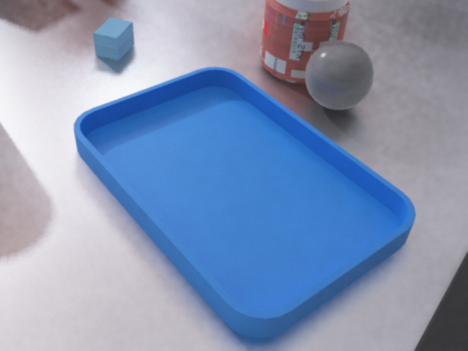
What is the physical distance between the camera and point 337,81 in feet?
1.67

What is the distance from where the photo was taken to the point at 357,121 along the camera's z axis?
542 mm

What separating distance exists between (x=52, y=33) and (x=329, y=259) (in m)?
0.42

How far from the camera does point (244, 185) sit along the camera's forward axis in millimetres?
462

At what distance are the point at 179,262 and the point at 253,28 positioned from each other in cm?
37.2

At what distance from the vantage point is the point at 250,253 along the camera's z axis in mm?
409

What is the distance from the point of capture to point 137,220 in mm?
427

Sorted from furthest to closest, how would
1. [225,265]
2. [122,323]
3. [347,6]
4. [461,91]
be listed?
[461,91] > [347,6] > [225,265] > [122,323]

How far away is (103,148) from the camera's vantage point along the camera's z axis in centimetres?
48.6

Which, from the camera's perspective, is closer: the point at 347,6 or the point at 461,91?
the point at 347,6

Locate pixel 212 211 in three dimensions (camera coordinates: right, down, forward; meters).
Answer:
(-0.017, 0.029, 0.438)

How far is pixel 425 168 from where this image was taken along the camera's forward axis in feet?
1.63

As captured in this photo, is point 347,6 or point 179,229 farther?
point 347,6

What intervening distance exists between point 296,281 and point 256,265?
31 millimetres

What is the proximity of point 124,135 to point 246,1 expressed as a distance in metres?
0.31

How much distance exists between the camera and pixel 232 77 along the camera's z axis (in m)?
0.55

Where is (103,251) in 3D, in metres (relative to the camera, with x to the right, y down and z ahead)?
(-0.096, 0.056, 0.405)
